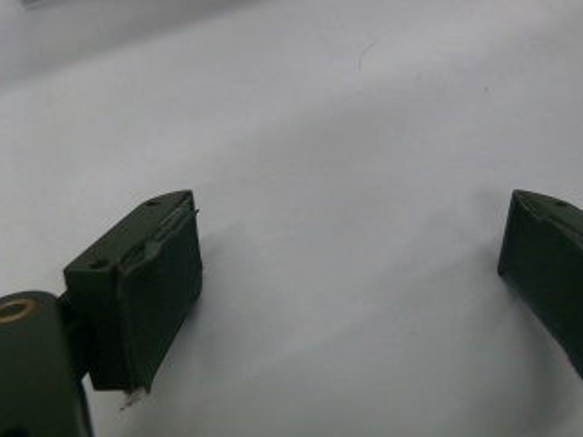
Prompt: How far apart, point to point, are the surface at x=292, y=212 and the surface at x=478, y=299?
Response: The surface at x=292, y=212 and the surface at x=478, y=299 sit about 2.2 in from each other.

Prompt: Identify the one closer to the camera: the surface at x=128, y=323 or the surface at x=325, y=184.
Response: Looking at the surface at x=128, y=323 and the surface at x=325, y=184, what sits nearer the lens is the surface at x=128, y=323.

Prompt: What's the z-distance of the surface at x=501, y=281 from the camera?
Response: The surface at x=501, y=281 lies at roughly 4.0 in from the camera.

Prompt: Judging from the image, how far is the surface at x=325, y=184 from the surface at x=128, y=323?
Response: The direct distance between the surface at x=325, y=184 and the surface at x=128, y=323 works out to 2.7 in.

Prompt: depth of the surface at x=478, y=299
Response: Seen from the camera, the surface at x=478, y=299 lies at a depth of 3.9 in.

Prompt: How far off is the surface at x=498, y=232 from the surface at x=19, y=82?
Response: A straight line from the surface at x=19, y=82 to the surface at x=498, y=232 would be 6.4 in long.

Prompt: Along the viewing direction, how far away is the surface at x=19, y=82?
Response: The camera sees the surface at x=19, y=82 at a depth of 5.6 in.

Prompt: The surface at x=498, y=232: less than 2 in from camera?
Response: No.

